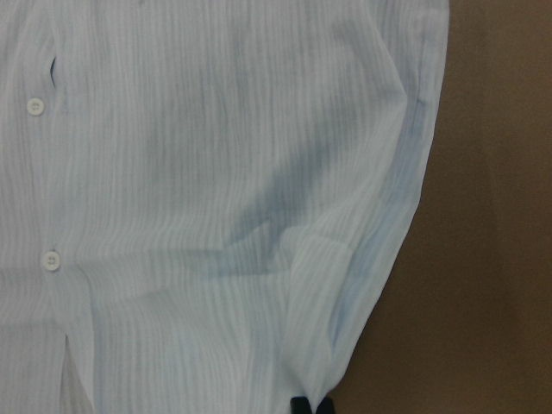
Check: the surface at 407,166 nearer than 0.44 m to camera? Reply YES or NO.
YES
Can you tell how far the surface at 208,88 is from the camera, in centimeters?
~26.0 cm
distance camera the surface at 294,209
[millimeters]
~239 mm
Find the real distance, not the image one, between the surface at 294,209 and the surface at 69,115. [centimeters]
~17.0 cm
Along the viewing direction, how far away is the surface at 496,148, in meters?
~0.230 m
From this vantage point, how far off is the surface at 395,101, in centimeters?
~23.4 cm
